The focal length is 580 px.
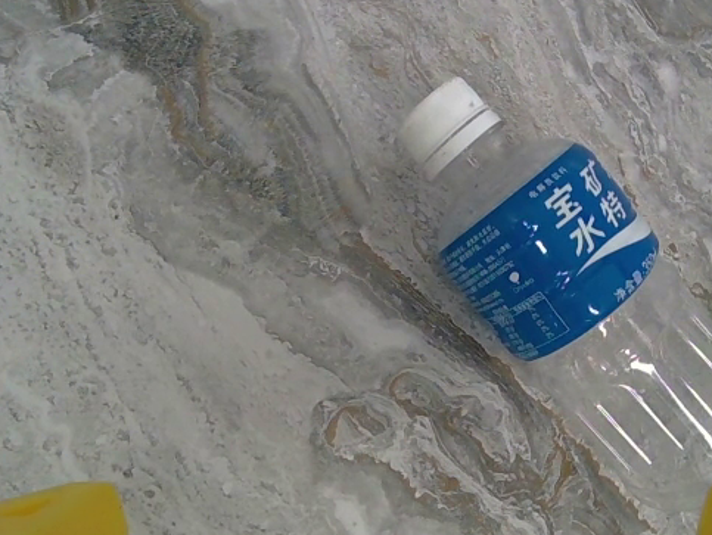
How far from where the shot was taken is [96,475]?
0.159 metres

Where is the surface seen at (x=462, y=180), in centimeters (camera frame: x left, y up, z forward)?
(-3.5, 2.8, 19.0)

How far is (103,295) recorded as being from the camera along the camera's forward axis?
0.576ft

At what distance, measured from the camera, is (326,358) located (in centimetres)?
19.2

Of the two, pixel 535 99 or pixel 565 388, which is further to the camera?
pixel 535 99

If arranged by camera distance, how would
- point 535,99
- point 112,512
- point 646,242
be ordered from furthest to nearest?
point 535,99
point 646,242
point 112,512

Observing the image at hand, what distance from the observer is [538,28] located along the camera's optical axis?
28.4 cm

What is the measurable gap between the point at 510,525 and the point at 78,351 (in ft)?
0.491

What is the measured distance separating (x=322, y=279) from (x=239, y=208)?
0.036 meters

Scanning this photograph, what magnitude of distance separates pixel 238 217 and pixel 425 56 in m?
0.114

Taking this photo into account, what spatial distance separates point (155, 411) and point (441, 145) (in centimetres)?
11.9

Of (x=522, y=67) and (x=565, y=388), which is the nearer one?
(x=565, y=388)

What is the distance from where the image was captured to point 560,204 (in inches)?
6.59

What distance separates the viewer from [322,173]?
8.45 inches

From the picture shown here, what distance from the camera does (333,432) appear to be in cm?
18.4

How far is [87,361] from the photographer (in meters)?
0.168

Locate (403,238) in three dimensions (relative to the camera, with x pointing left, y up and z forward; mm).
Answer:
(-18, 11, 217)
